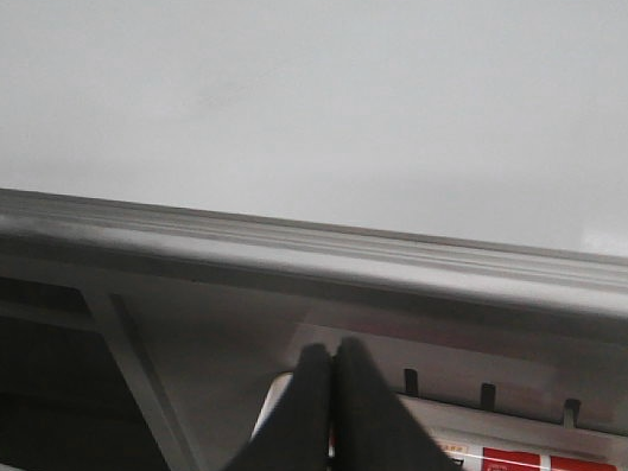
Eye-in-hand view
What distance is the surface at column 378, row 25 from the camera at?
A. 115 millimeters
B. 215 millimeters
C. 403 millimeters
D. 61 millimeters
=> B
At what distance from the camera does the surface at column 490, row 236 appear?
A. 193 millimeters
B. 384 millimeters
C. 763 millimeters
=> A
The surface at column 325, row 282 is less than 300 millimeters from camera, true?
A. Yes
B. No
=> A
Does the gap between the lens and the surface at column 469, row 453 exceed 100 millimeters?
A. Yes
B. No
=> A
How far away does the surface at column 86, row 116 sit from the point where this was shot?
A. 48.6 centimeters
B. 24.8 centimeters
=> B
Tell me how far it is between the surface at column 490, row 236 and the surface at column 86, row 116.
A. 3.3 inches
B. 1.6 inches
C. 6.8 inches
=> C
